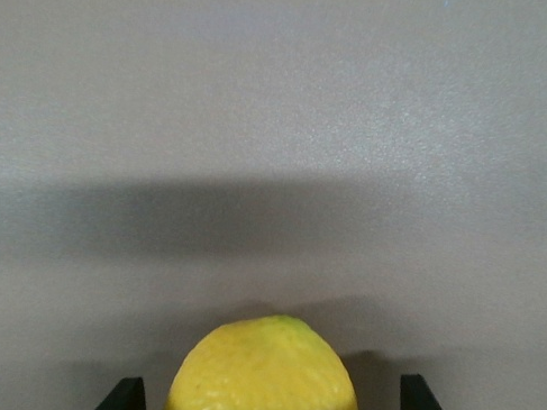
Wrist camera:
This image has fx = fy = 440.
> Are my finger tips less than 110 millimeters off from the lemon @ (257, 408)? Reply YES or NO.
YES
